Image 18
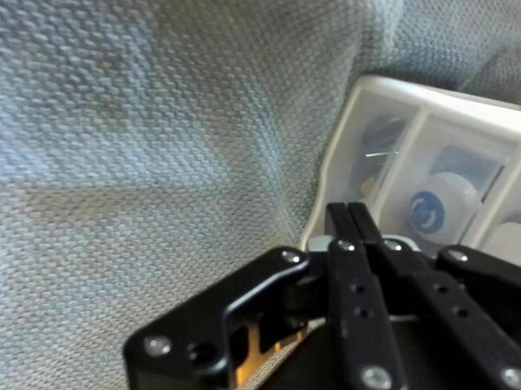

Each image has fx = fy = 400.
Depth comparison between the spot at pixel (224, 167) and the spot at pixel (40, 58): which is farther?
spot at pixel (224, 167)
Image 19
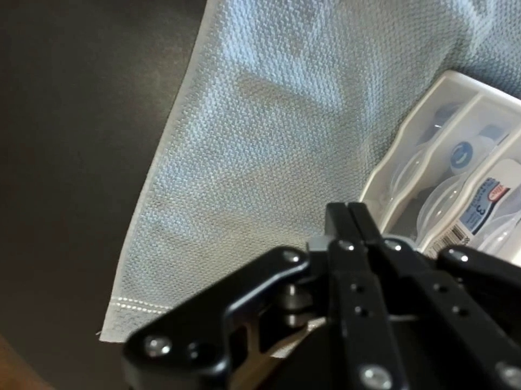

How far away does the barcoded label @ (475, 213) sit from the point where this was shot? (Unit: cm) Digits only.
27.2
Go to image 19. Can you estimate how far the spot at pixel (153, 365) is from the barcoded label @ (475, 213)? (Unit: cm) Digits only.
25.8
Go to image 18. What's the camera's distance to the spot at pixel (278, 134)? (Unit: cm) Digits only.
22.8
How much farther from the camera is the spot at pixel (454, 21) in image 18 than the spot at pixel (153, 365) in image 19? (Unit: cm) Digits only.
15.7
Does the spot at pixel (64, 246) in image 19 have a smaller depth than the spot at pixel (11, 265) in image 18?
nope
